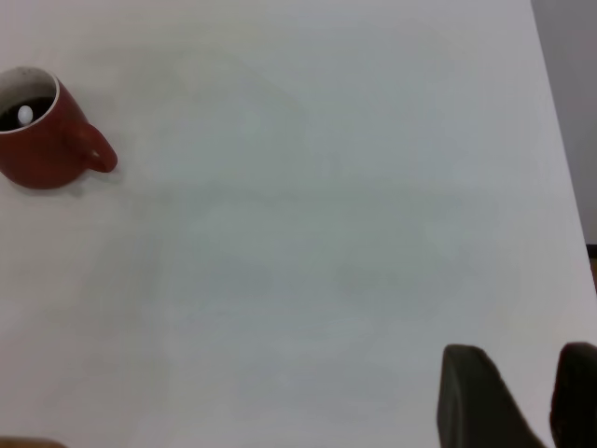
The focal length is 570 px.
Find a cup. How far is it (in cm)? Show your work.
Location: (47, 154)
Endpoints: (58, 79), (58, 187)
Size in the image = 187 − 79 = 108 px
Actual size ≈ 10.6 cm
Distance = focal length × actual size / size in the image = 570 × 10.6 / 108 = 55.9 cm
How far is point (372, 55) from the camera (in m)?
0.646
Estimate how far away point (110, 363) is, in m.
0.471
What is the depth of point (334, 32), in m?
0.662
